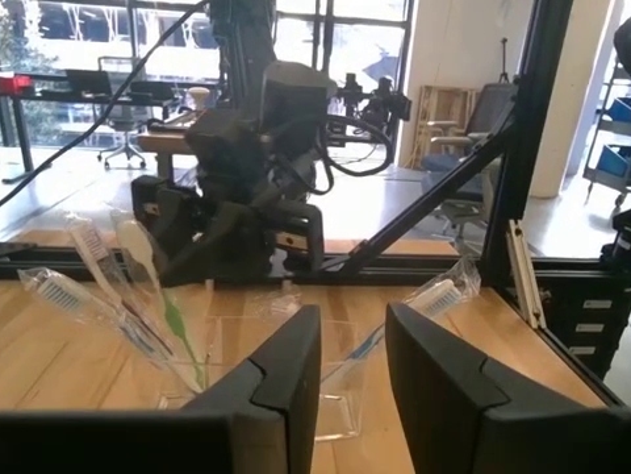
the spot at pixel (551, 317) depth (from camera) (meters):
0.65
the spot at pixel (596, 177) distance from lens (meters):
3.88
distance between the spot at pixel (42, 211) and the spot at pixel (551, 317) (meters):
3.48
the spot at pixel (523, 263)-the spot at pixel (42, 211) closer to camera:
spot at pixel (523, 263)
